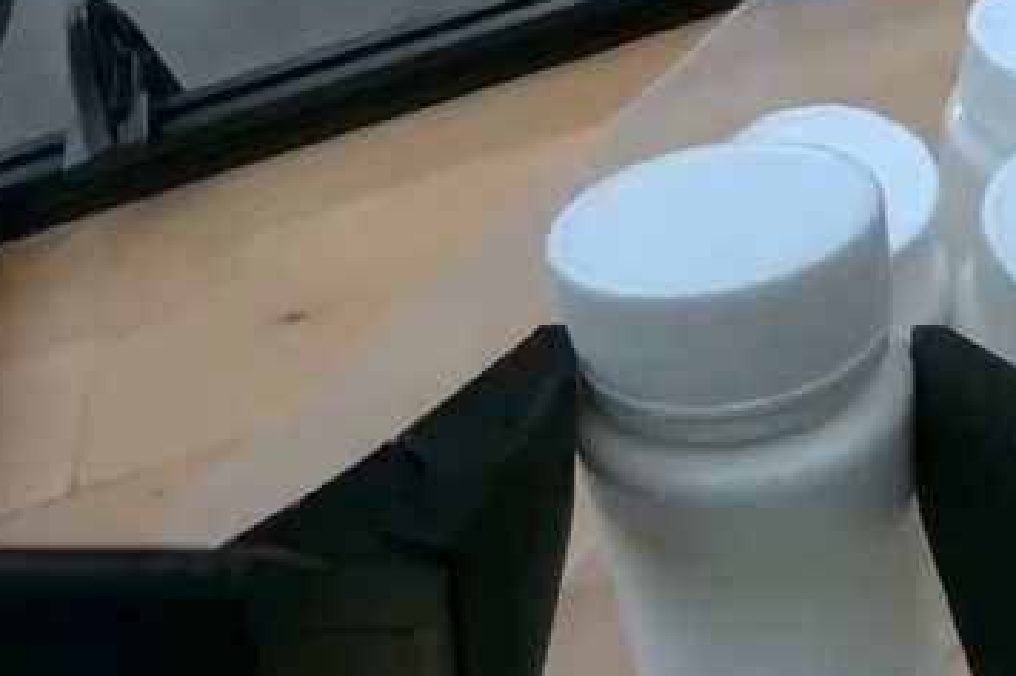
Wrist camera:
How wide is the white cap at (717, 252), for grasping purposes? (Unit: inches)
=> Just about 1.3 inches.
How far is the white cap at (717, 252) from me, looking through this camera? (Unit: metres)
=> The depth is 0.092 metres.
